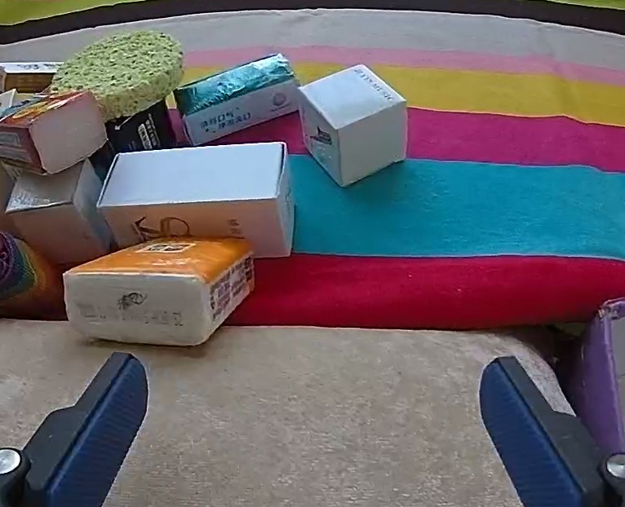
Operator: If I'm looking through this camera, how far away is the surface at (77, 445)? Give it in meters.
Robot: 0.077
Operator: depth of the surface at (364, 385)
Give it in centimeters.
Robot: 15.7
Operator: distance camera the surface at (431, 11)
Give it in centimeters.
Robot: 35.9
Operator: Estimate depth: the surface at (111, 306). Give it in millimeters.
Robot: 157
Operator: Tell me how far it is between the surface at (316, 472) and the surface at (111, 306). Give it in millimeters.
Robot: 85
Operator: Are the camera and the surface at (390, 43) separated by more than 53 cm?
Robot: No.
